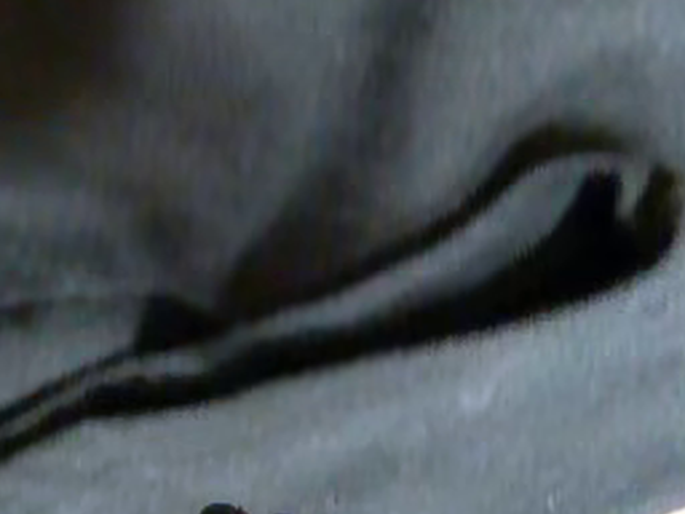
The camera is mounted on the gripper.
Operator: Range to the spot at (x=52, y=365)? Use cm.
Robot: 11.5 cm
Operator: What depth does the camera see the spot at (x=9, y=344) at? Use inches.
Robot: 4.4 in
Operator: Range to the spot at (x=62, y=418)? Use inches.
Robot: 4.7 in
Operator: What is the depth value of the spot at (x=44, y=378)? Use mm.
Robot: 116 mm
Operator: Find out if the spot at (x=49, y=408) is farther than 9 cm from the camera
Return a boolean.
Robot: true
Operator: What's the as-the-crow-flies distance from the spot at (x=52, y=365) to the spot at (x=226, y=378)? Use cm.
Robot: 2.4 cm
